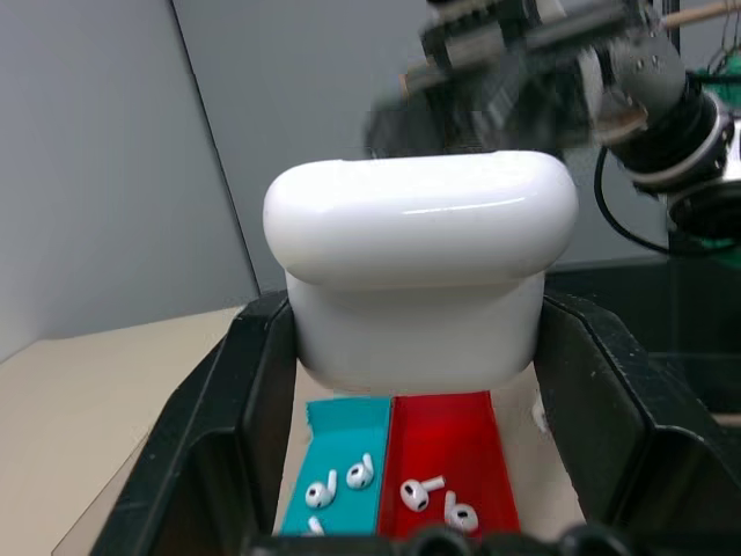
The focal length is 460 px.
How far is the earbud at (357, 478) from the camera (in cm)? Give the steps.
Actual size ≈ 2.2 cm
Endpoints: (349, 487), (372, 464)
Size in the image = √((372 − 349)² + (487 − 464)²) = 33 px
Depth = focal length × actual size / size in the image = 460 × 2.2 / 33 = 30.7 cm
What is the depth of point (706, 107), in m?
0.260
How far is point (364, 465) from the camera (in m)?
0.314
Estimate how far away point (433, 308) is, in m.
0.084
